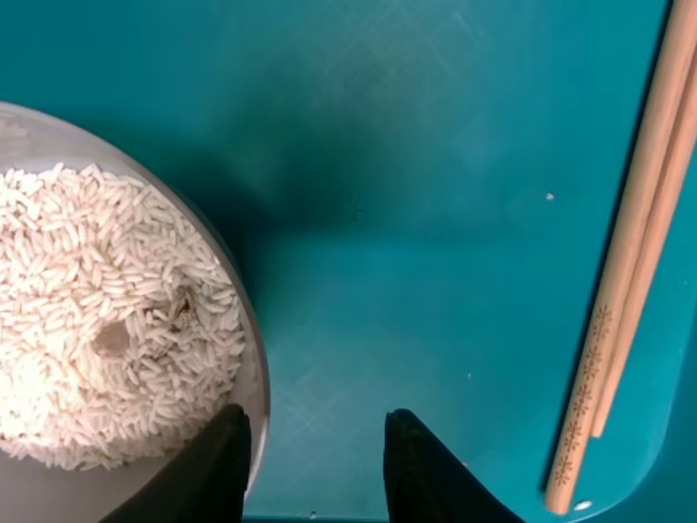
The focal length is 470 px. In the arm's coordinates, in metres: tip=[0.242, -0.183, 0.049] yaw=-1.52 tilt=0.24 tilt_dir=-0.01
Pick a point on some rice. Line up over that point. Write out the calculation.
Rice: at (67, 253)
Going straight down, the gripper lands at: (314, 332)
Offset right in the image ≈ -0.069 m
Offset up in the image ≈ 0.028 m
Image right, in the arm's axes = (cos(yaw), sin(yaw)) = (cos(-1.52), sin(-1.52)) = (0.051, -0.999)
Image up, in the arm's axes = (-sin(yaw), cos(yaw)) = (0.999, 0.051)
Move = offset right · image right + offset up · image up = -0.069 · (0.051, -0.999) + 0.028 · (0.999, 0.051) = (0.024, 0.070) m
Goal = tip + move = (0.242, -0.183) + (0.024, 0.070) = (0.266, -0.113) m
Distance to move = √(0.024² + 0.070²) = 0.074 m
Lined up before the move (within 0.02 m)? 0.074 ≥ 0.02, so no
